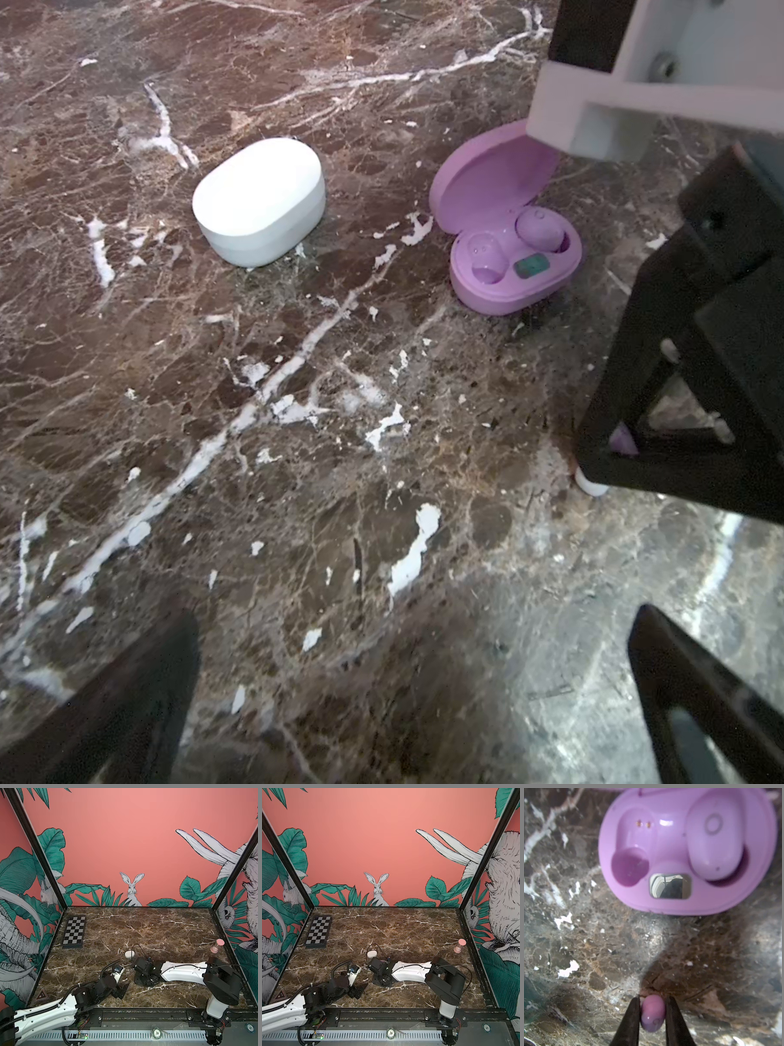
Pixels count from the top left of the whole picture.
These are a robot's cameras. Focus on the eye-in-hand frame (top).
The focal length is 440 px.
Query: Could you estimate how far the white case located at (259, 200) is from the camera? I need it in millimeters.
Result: The camera sees the white case located at (259, 200) at a depth of 185 millimeters.
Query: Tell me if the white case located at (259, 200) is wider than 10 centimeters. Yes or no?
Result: no
